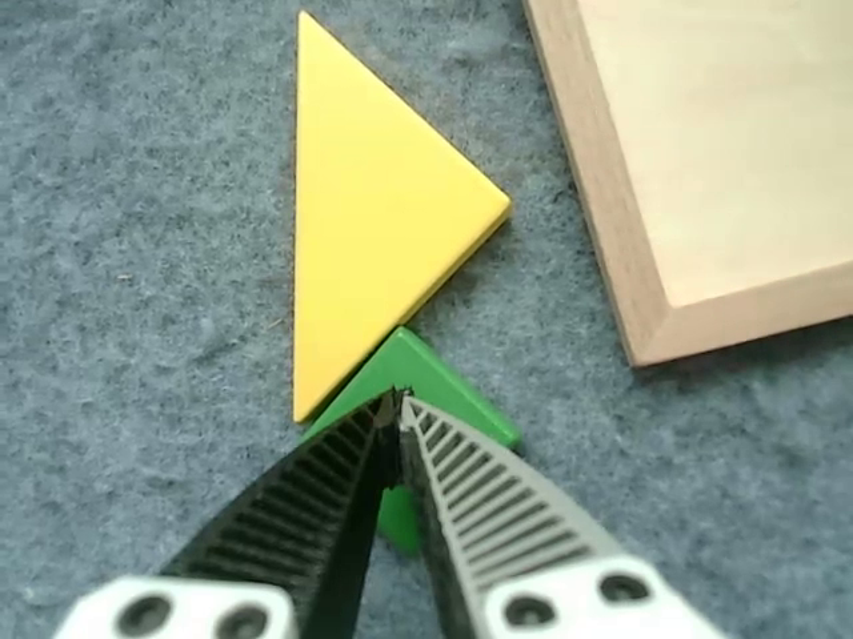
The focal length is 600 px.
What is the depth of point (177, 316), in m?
0.154
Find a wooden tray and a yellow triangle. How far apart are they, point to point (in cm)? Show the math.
Wooden tray: pixel (707, 109), depth ≈ 13.2 cm
Yellow triangle: pixel (395, 209), depth ≈ 13.7 cm
Difference across the image ≈ 7.2 cm
Depth difference = 13.7 − 13.2 = 0.5 cm
Total distance = √(difference across the image² + depth difference²) = √(7.2² + 0.5²) = 7.2 cm
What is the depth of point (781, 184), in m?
0.128
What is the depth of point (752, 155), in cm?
13.0
